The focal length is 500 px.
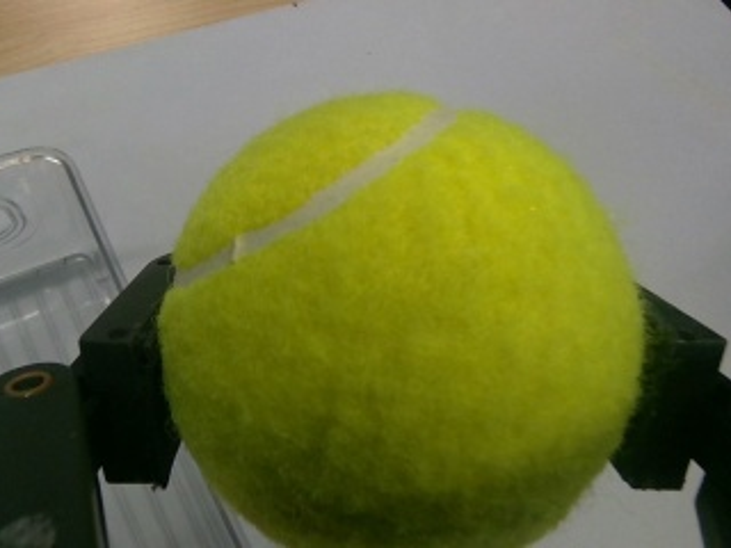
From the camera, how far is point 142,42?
26.6cm

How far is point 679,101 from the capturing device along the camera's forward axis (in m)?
0.40

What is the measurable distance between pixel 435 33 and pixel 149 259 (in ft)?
0.81

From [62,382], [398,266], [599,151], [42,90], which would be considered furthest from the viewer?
[599,151]

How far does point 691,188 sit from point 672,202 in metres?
0.03

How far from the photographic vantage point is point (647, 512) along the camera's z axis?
0.26m

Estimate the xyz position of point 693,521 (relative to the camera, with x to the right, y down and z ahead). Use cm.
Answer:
(16.2, 12.3, 26.1)

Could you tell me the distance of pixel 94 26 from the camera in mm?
277

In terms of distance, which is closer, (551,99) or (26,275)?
(26,275)

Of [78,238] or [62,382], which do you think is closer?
[62,382]

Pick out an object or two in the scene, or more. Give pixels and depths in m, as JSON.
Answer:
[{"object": "tennis ball", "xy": [400, 327], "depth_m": 0.039}]

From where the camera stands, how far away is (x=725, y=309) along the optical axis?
1.076 feet

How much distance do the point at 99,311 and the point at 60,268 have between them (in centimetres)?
2.7

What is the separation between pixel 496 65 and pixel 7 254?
31.6 cm

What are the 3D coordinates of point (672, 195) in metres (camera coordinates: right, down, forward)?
(0.207, -0.053, 0.354)

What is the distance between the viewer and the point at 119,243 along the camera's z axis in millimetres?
222

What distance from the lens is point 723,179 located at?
377 millimetres

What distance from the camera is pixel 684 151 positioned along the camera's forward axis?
1.233 ft
